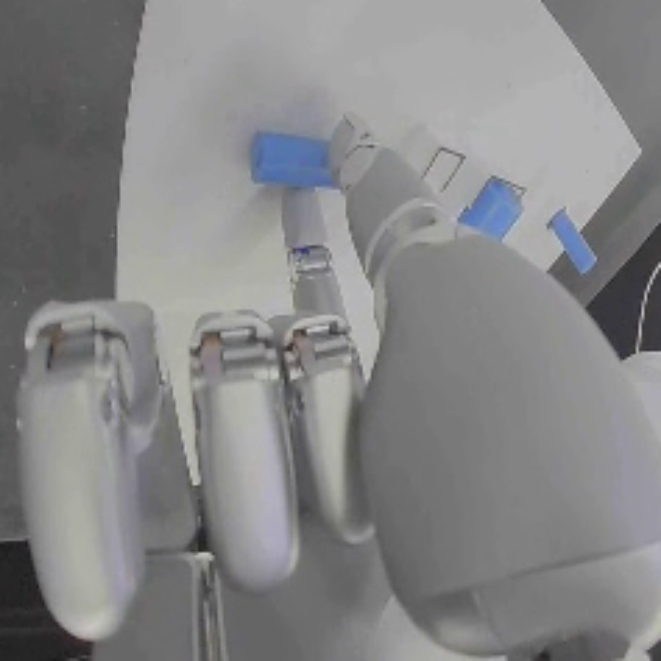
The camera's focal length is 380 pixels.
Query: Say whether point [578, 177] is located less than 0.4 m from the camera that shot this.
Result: yes
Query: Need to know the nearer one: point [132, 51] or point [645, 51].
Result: The nearer one is point [132, 51].
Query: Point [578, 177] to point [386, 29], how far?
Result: Around 0.208 m.
